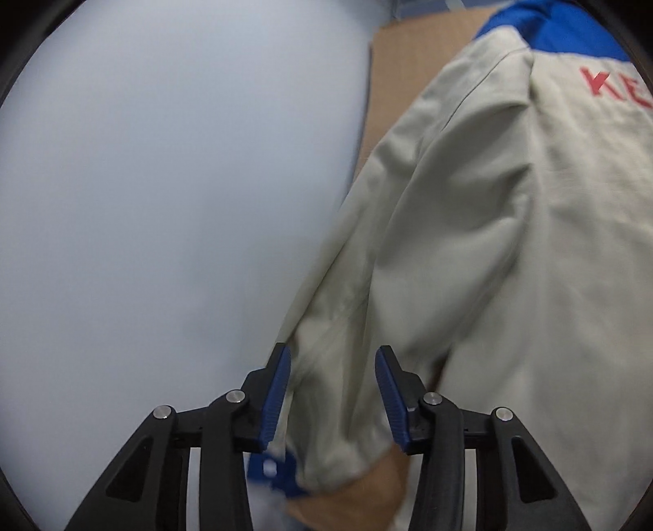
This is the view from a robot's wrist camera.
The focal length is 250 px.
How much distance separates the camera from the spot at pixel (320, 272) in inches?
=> 9.8
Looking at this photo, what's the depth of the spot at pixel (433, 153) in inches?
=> 6.2
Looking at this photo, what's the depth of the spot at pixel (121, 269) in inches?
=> 5.3
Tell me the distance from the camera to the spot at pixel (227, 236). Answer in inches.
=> 7.8
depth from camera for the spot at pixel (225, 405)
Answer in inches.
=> 2.6
